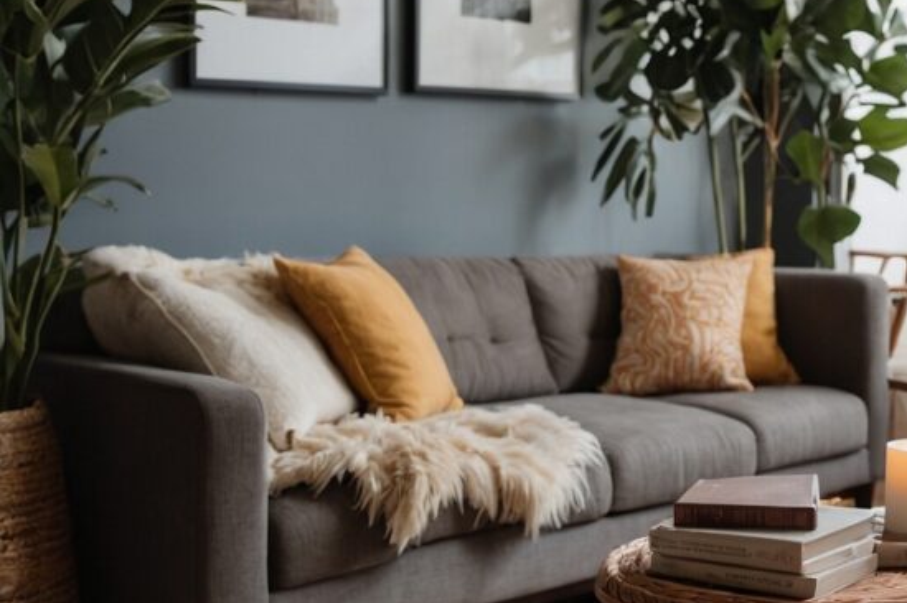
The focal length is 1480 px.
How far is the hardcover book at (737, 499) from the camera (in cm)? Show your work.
Edges: (675, 503), (820, 502)
Physical span ≈ 17.8 cm
Span in the image = sqrt((820 - 675)^2 + (503 - 502)^2) = 145 px
Distance = focal length * physical span / span in the image = 1480 * 17.8 / 145 = 181.7 cm
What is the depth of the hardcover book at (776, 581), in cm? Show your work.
Edges: (649, 572), (876, 568)
Physical span ≈ 27.3 cm
Span in the image = sqrt((876 - 649)^2 + (572 - 568)^2) = 227 px
Distance = focal length * physical span / span in the image = 1480 * 27.3 / 227 = 178.0 cm
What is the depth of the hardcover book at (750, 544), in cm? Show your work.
Edges: (652, 551), (876, 527)
Physical span ≈ 27.2 cm
Span in the image = sqrt((876 - 652)^2 + (551 - 527)^2) = 225 px
Distance = focal length * physical span / span in the image = 1480 * 27.2 / 225 = 178.9 cm
